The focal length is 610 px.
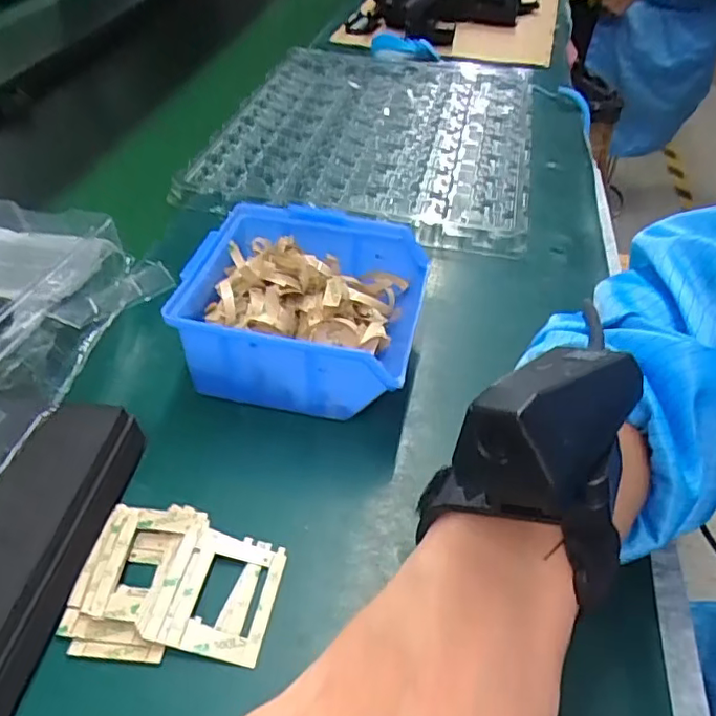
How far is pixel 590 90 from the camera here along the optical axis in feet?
4.613

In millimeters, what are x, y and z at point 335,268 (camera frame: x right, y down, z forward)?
(-14, -58, 401)

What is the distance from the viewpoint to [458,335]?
0.424m

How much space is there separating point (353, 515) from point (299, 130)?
1.426 feet

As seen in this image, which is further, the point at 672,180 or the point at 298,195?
the point at 672,180

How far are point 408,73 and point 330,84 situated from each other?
0.304ft

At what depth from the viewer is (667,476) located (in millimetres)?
215

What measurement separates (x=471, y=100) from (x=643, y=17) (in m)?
1.205

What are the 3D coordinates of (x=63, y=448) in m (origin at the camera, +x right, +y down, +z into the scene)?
(-0.147, 0.045, 0.306)

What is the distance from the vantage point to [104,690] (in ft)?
0.821

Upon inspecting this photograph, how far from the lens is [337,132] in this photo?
597mm

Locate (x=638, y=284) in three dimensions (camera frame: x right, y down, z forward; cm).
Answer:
(11.9, -3.1, 26.1)

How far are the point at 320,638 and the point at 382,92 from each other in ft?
1.944

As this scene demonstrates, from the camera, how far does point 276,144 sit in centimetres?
59.0

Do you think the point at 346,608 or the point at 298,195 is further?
the point at 298,195

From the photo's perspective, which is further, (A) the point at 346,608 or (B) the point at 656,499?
(A) the point at 346,608

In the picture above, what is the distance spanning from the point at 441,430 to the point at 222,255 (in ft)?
0.555

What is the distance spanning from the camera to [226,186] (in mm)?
519

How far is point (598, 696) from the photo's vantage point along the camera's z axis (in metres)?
0.256

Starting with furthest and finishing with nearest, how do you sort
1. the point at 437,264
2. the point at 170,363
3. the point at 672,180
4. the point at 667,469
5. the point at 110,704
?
the point at 672,180 > the point at 437,264 > the point at 170,363 > the point at 110,704 > the point at 667,469

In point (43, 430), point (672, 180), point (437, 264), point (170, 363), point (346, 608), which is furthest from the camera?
point (672, 180)

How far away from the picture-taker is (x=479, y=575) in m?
0.187

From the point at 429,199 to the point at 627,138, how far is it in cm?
145.1
